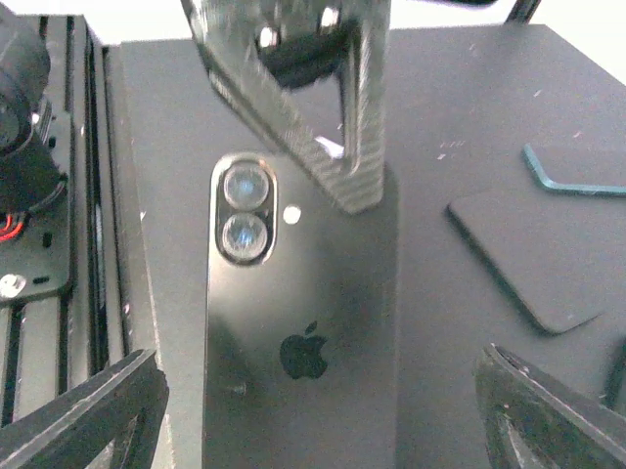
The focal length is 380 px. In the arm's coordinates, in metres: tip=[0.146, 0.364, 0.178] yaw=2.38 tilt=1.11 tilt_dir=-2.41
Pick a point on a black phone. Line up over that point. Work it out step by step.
Black phone: at (300, 362)
Where the gripper would land: (298, 414)
Error right in the image: about 0.000 m
Error up in the image: about 0.015 m
Image right, in the arm's axes = (cos(yaw), sin(yaw)) = (cos(2.38), sin(2.38)) = (-0.724, 0.690)
Image up, in the arm's axes = (-sin(yaw), cos(yaw)) = (-0.690, -0.724)
Move = error right * image right + error up * image up = 0.000 * (-0.724, 0.690) + 0.015 * (-0.690, -0.724) = (-0.010, -0.011) m
New position = tip + move = (0.146, 0.364) + (-0.010, -0.011) = (0.136, 0.353) m
Length of the move = sqrt((-0.010)^2 + (-0.011)^2) = 0.015 m
Lined up to begin with (within 0.02 m)? 0.015 < 0.02, so yes
